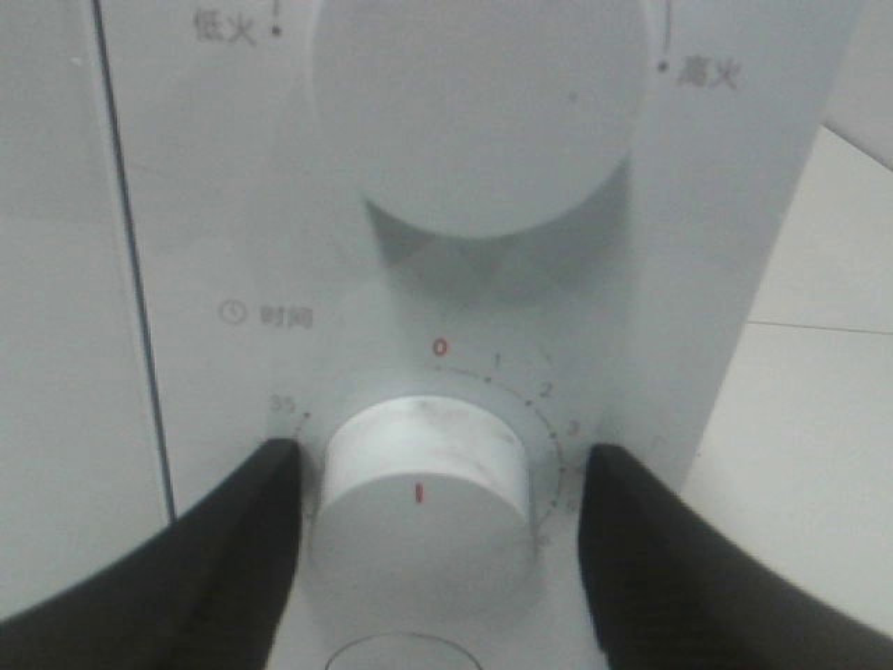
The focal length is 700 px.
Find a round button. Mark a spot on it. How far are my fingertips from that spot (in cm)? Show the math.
Where the fingertips would meet: at (448, 490), depth ≈ 12.0 cm
Round button: at (476, 117), depth ≈ 7.5 cm
Forward = object depth - fingertip depth = 7.5 - 12.0 = -4.5 cm
Right of the fingertips ≈ 0.3 cm
Down from the fingertips ≈ -5.2 cm
Straight-line distance = sqrt(forward^2 + right^2 + down^2) = sqrt((-4.5)^2 + 0.3^2 + (-5.2)^2) = 6.9 cm
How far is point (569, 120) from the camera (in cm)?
7.5
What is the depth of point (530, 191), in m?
0.079
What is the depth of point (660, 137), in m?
0.093
